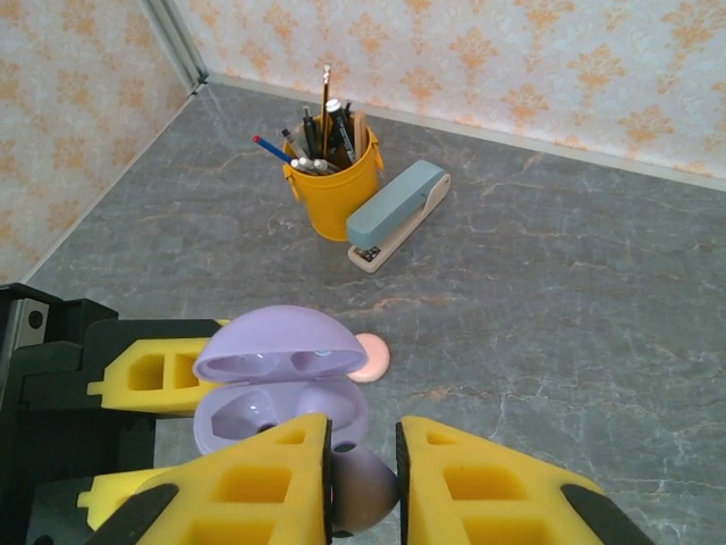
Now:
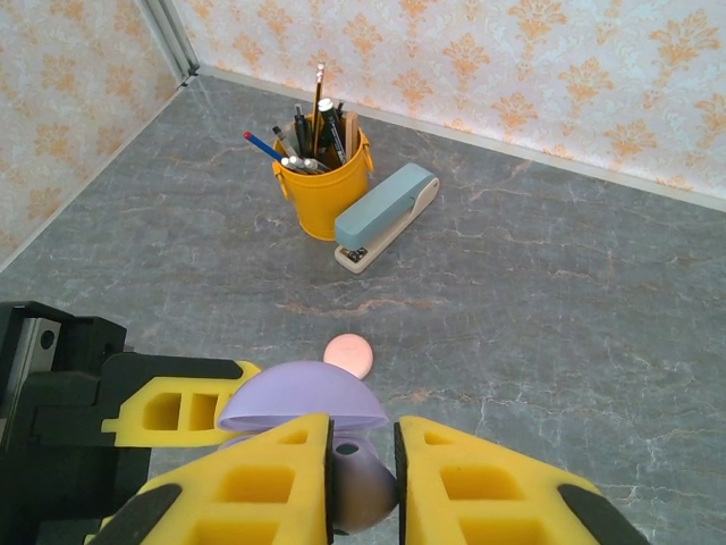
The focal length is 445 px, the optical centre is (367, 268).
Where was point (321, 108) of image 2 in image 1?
[329, 109]
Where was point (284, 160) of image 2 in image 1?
[293, 162]
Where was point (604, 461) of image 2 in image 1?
[629, 455]
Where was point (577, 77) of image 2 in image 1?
[588, 65]
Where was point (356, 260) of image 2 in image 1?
[370, 259]
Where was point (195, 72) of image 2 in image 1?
[205, 80]
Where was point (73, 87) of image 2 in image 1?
[87, 101]
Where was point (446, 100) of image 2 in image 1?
[454, 95]
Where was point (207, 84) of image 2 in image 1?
[216, 91]
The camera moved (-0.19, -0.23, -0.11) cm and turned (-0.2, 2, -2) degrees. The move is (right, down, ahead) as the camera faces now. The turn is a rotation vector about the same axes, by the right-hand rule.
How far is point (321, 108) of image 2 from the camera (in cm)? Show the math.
Match in image 1: (329, 109)
Lens distortion: small
With the camera's turn undone = (329, 109) rotated by (0.2, -2, 2) degrees = (319, 105)
Disparity in y = 105 - 108 = -3 px, too small to triangulate
Estimated depth ≈ 45.3 cm
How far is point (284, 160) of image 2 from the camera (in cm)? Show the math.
Match in image 1: (293, 162)
Lens distortion: small
With the camera's turn undone = (293, 162) rotated by (0.2, -2, 2) degrees = (281, 157)
Disparity in x = 281 - 284 = -3 px, too small to triangulate
Estimated depth ≈ 38.4 cm
